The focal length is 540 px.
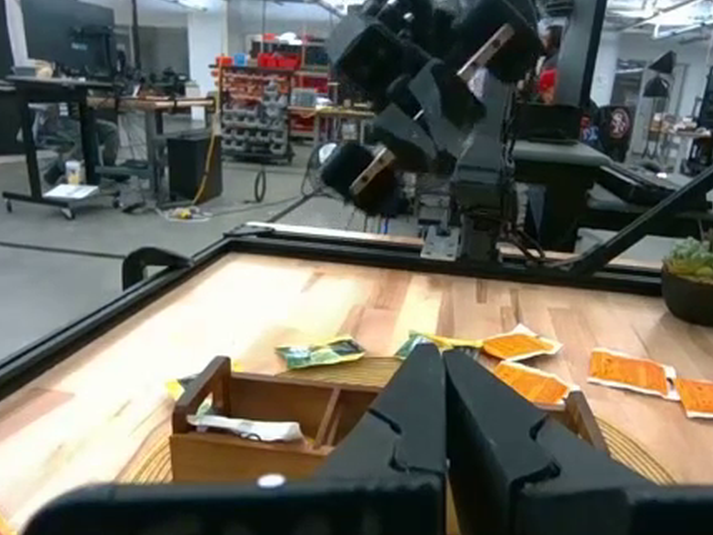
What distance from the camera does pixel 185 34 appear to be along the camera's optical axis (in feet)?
14.74

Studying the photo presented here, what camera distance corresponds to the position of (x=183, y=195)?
3975 mm

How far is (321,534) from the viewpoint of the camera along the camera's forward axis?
36mm

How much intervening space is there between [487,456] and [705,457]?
1.513ft

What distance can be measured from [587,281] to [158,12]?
460.1cm

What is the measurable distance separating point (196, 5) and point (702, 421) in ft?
15.72

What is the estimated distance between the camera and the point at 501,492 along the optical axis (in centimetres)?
6.3

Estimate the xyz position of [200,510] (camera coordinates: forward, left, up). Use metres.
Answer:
(0.036, 0.010, -0.016)

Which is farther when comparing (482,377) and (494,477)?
(482,377)

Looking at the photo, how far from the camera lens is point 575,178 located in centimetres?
101.5

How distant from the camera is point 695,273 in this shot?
2.208 ft

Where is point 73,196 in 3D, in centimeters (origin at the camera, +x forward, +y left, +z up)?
(363.4, 182.6, 45.7)

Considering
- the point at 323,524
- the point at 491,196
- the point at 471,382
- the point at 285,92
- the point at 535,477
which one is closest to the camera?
the point at 323,524

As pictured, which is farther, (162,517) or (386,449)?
(386,449)

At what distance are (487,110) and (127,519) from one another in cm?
69.2

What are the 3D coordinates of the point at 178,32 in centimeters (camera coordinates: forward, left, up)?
(448.0, 142.6, 189.7)

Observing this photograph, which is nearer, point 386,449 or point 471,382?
point 386,449

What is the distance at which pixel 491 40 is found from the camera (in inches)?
13.90

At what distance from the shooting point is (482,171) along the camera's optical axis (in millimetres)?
697

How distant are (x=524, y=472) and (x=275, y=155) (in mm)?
4504

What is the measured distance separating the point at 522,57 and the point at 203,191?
3.81 meters

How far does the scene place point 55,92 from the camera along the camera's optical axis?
3658 millimetres

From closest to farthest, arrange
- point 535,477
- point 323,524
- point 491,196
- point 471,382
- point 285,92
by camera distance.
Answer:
point 323,524
point 535,477
point 471,382
point 491,196
point 285,92
